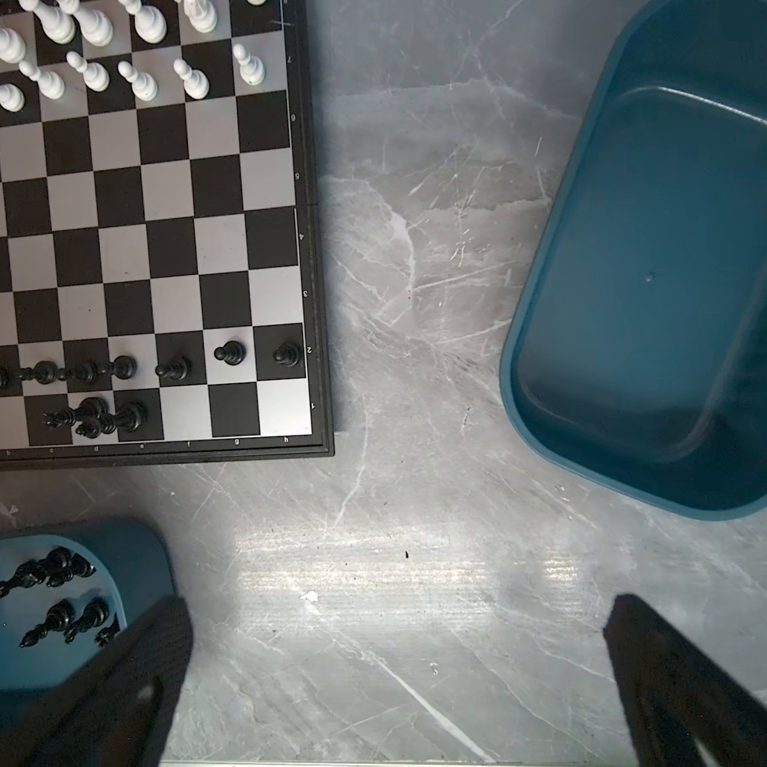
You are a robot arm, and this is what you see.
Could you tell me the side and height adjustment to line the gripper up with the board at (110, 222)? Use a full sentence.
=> To aim the arm at the board, jog it 7.7 in left and 1.5 in up.
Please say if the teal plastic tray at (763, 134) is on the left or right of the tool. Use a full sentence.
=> For alignment with the teal plastic tray at (763, 134), the direction of travel is right.
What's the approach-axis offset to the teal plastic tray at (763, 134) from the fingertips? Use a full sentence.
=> Projected onto the approach axis, the distance from the fingertips to the teal plastic tray at (763, 134) comes to 9.5 in.
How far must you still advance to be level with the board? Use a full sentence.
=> The axial distance from the jaws to the board is 10.0 in.
